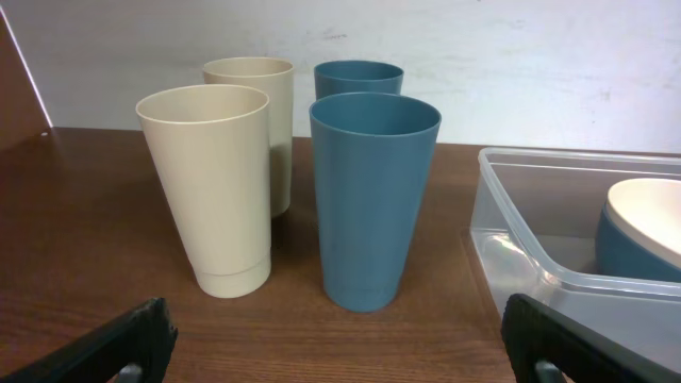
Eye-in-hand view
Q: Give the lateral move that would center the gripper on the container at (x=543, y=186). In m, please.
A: Right: 0.214 meters
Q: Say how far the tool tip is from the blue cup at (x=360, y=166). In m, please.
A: 0.128 meters
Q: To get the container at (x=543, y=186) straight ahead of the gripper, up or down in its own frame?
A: Down
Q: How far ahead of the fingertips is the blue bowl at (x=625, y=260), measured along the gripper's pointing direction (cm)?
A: 16.5 centimeters
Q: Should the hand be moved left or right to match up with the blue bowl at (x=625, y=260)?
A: Right
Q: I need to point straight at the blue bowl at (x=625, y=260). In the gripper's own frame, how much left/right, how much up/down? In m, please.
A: Right: 0.241 meters and down: 0.107 meters
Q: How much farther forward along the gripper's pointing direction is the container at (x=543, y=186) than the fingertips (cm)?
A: 25.9 centimeters
